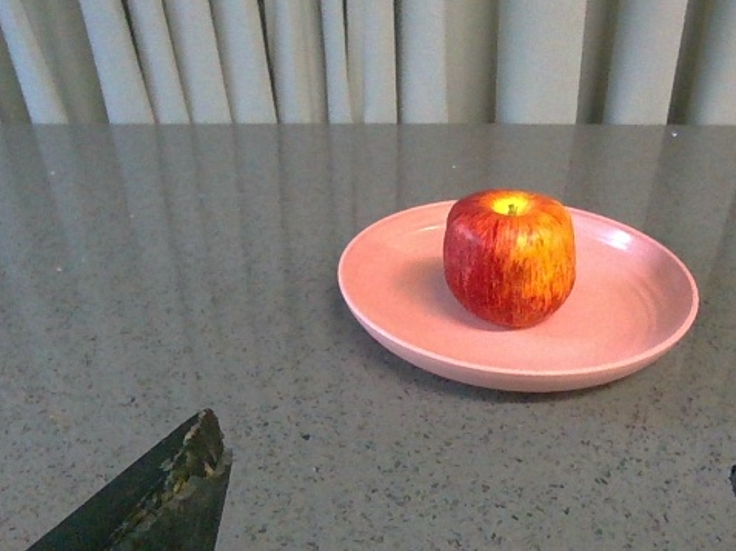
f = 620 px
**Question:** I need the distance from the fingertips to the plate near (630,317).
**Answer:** about 0.26 metres

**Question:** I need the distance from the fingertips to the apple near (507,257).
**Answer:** about 0.20 metres

